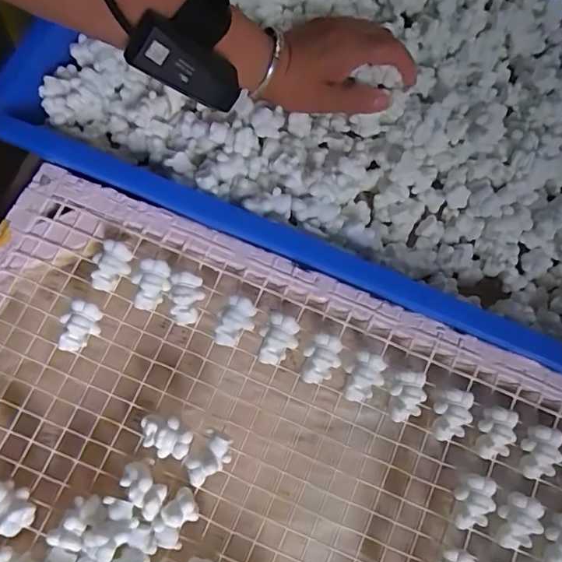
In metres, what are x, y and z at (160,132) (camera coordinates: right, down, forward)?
(-0.099, -0.122, 0.433)

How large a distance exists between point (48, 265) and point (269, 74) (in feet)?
0.731

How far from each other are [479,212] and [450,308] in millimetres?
112

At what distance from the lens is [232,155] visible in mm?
409

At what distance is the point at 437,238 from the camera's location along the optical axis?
16.91 inches

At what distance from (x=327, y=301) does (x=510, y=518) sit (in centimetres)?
18.6

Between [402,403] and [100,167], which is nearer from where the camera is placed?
[402,403]

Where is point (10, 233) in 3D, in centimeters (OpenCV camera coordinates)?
(-19.6, -3.3, 37.9)

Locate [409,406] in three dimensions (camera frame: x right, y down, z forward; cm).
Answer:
(8.8, 8.6, 34.5)

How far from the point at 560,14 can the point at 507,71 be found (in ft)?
0.212

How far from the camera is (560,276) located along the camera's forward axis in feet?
1.383

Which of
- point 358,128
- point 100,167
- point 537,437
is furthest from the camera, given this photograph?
point 358,128

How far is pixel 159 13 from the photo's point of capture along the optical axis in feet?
1.058

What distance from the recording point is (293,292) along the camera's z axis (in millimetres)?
376

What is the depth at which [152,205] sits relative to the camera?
0.392 metres

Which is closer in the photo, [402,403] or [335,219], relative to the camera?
[402,403]

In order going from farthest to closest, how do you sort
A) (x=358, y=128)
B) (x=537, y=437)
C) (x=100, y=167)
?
1. (x=358, y=128)
2. (x=100, y=167)
3. (x=537, y=437)

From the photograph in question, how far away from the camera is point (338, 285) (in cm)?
37.5

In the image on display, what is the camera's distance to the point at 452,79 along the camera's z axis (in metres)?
0.462

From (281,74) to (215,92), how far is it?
0.282 ft

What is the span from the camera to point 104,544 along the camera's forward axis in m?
0.302

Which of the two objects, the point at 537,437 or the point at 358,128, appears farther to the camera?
the point at 358,128

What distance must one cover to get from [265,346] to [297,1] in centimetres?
31.8
